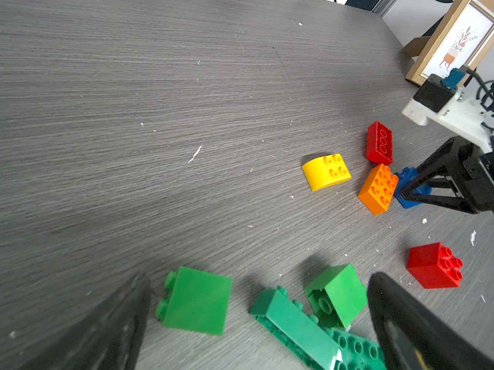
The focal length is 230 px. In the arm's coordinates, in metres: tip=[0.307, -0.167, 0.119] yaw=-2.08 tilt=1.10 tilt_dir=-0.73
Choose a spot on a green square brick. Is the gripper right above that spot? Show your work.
Green square brick: at (193, 309)
Going straight down, the gripper lands at: (210, 299)
Error right in the picture ≈ -0.010 m
Error up in the picture ≈ -0.006 m
Picture right, in the arm's axes = (cos(yaw), sin(yaw)) = (cos(-2.08), sin(-2.08)) = (-0.487, -0.873)
Picture up, in the arm's axes = (-sin(yaw), cos(yaw)) = (0.873, -0.487)
Move = error right × picture right + error up × picture up = -0.010 × (-0.487, -0.873) + (-0.006) × (0.873, -0.487) = (0.000, 0.012) m
Target = tip + move = (0.307, -0.167) + (0.000, 0.012) = (0.307, -0.155) m
Distance to move = √(0.000² + 0.012²) = 0.012 m
Lined up (within 0.02 m)? 0.012 < 0.02, so yes
